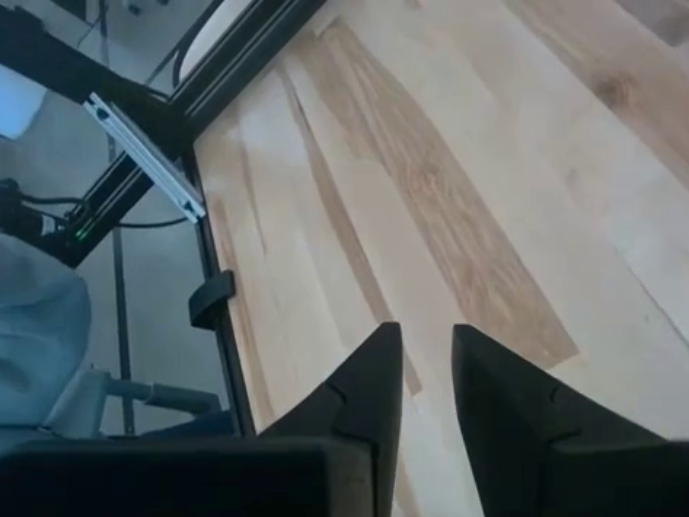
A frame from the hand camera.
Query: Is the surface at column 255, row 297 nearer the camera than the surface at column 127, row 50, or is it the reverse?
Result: The closer one is the surface at column 255, row 297.
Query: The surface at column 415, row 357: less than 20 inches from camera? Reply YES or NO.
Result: YES
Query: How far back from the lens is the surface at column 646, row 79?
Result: Close to 9.8 inches.
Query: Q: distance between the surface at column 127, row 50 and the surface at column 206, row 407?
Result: About 93.5 inches.
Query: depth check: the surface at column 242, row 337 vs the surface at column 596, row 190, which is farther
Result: That's the surface at column 242, row 337.
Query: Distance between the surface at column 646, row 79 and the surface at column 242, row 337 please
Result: The distance is about 13.2 inches.
